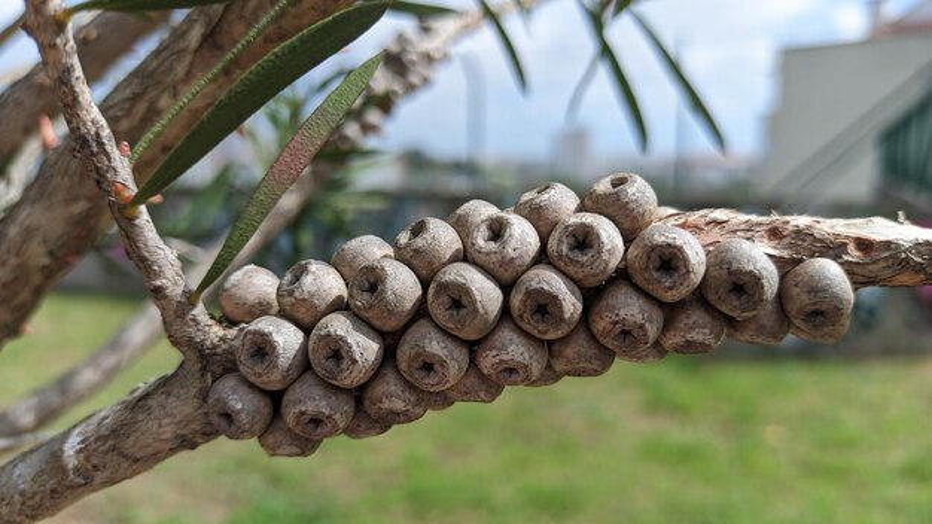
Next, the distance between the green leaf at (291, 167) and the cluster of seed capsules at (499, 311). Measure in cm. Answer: 2.1 cm.
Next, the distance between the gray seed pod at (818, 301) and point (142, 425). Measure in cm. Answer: 5.9 cm.
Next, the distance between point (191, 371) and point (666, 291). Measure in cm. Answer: 4.2 cm.
